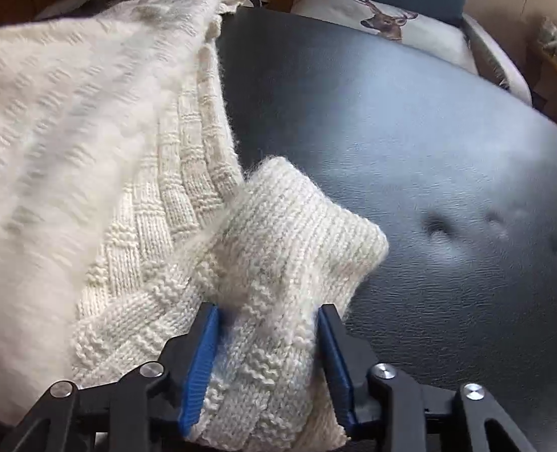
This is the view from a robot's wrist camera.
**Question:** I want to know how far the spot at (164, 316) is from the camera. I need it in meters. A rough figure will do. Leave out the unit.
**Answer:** 0.12

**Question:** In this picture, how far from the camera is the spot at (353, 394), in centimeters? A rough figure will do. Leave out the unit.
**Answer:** 7

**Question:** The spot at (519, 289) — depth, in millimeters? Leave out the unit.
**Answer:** 156

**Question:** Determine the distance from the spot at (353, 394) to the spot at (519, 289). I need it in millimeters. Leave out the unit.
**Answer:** 162

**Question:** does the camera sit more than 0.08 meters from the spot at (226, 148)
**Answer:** yes

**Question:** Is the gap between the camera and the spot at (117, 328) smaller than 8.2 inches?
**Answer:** yes

